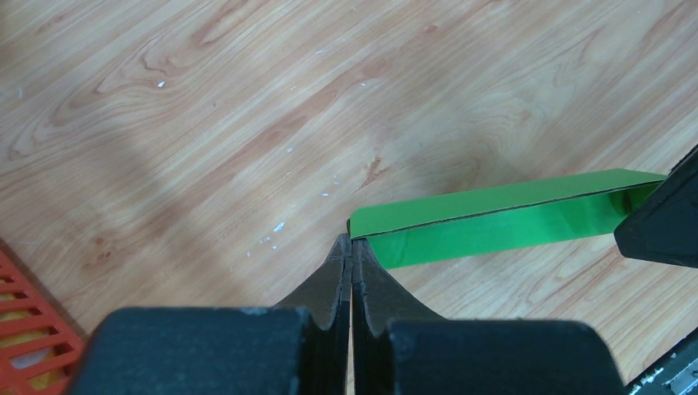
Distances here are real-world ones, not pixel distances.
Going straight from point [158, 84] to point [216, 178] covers 85 millimetres.
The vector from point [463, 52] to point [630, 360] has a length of 228 millimetres.
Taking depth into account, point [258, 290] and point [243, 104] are 130 millimetres apart.
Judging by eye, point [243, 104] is 252 millimetres from the camera.
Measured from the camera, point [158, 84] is 256 millimetres away.
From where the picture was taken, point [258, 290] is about 235 millimetres away.
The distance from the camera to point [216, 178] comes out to 246 millimetres.
